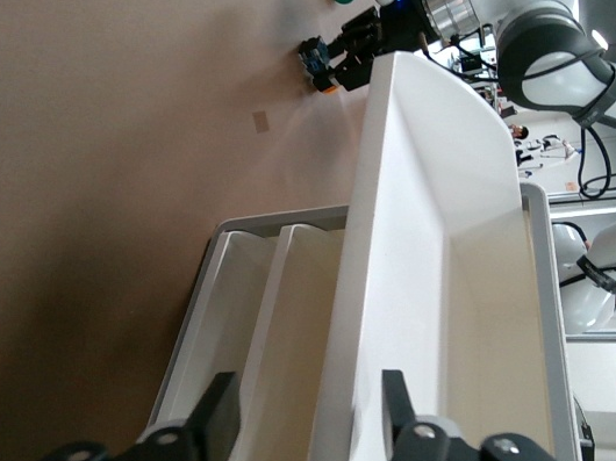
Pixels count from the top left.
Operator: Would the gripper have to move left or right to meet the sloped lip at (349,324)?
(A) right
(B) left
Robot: A
